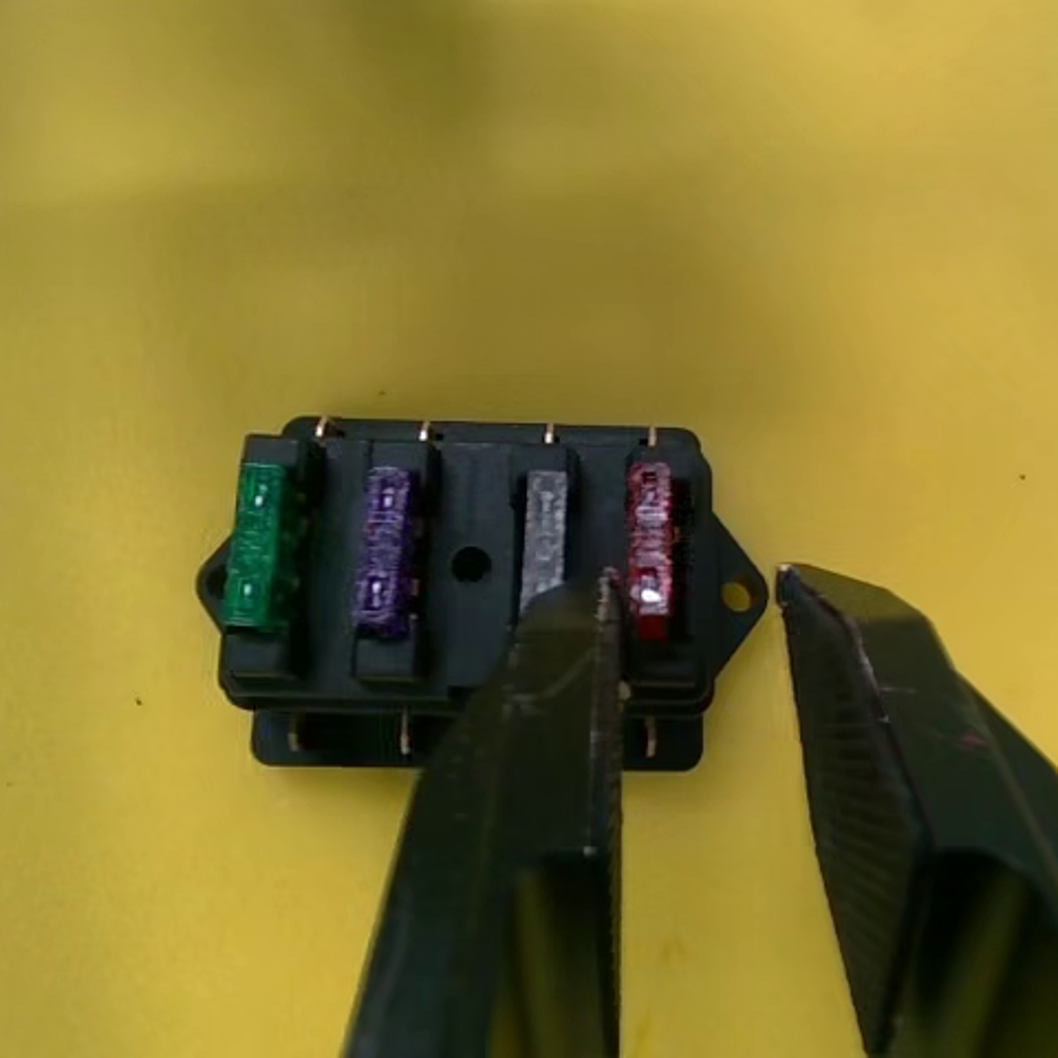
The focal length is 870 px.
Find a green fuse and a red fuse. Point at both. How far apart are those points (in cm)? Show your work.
Green fuse: at (267, 527), depth ~ 10.8 cm
Red fuse: at (651, 479), depth ~ 11.2 cm
Offset in the image plane ~ 4.9 cm
Depth offset = 11.2 - 10.8 = 0.4 cm
Distance = sqrt(offset in the image plane**2 + depth offset**2) = sqrt(4.9**2 + 0.4**2) = 4.9 cm
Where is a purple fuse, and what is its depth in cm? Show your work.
Position in the image: (391, 497)
Opposite edges: (381, 635), (389, 468)
Apparent size = sqrt((389 - 381)**2 + (635 - 468)**2) = 167 px
Actual size ~ 2.1 cm
Depth = focal length * actual size / apparent size = 870 * 2.1 / 167 = 10.9 cm
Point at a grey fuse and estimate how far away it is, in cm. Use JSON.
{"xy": [547, 486], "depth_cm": 11.3}
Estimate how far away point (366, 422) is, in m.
0.127
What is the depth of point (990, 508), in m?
0.135
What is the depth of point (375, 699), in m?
0.110
